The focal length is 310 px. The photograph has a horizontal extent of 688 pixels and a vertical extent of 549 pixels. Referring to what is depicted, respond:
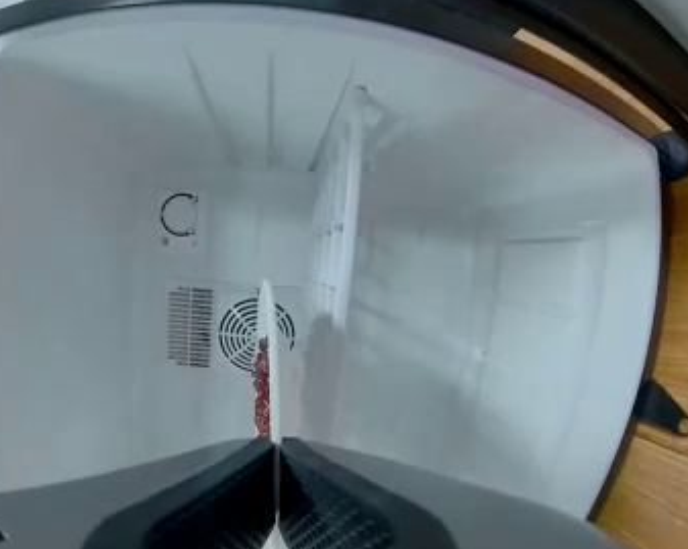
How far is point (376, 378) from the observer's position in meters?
0.352

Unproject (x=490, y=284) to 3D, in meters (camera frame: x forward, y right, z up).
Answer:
(0.345, 0.166, -0.010)

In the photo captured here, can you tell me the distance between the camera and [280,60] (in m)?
0.132

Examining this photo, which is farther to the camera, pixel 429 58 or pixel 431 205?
pixel 431 205

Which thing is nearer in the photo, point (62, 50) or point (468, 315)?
point (62, 50)

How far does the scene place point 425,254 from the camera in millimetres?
359

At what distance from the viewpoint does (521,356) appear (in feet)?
0.952

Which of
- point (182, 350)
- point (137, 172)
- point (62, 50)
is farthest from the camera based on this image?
point (182, 350)

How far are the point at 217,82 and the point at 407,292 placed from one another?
0.281 metres

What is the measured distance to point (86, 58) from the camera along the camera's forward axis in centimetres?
10.3

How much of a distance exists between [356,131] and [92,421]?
292mm

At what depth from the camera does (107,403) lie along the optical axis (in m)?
0.213

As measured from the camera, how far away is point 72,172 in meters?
0.152

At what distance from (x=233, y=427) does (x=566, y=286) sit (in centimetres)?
35.9

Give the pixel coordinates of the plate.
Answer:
(262,362)

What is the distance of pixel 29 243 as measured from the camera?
122 mm

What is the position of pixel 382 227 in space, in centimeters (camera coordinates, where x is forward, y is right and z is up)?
(34.5, 4.3, 5.2)

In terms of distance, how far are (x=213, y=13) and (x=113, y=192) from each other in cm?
18.1
